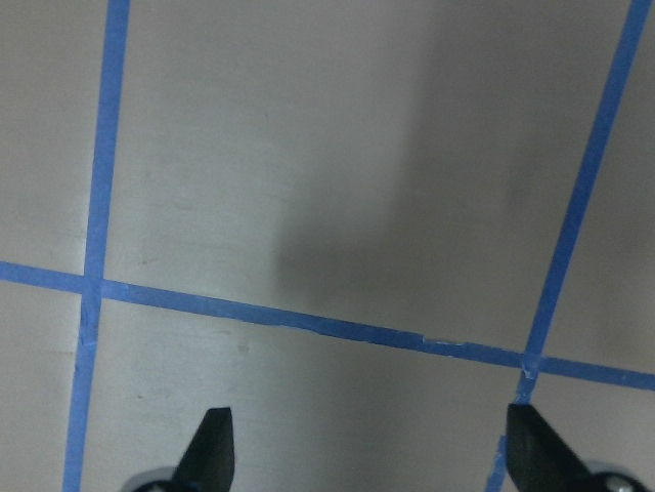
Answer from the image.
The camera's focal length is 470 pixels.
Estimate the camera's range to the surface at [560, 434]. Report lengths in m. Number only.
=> 0.275
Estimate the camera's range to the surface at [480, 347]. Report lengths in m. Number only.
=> 0.261
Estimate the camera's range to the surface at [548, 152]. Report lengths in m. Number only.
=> 0.240
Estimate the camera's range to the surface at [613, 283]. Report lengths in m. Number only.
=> 0.256
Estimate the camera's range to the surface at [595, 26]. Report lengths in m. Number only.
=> 0.228
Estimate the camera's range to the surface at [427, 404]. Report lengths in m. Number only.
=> 0.268
